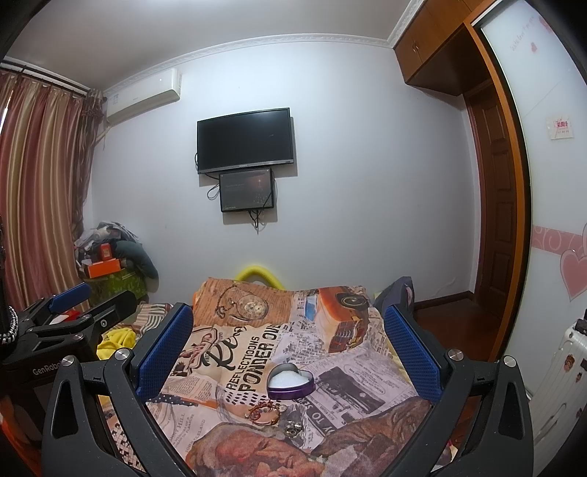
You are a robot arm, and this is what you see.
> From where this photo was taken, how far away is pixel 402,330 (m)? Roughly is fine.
In this image, the depth of pixel 402,330 is roughly 0.09 m.
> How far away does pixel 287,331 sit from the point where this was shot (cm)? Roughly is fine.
Pixel 287,331 lies at roughly 67 cm from the camera.
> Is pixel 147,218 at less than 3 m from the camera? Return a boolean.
true
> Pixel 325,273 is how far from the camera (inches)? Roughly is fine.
Looking through the camera, pixel 325,273 is about 69 in away.
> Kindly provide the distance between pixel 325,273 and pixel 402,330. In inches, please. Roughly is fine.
The segment joining pixel 325,273 and pixel 402,330 has a length of 66 in.
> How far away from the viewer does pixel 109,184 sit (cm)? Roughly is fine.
The range from the camera to pixel 109,184 is 170 cm.
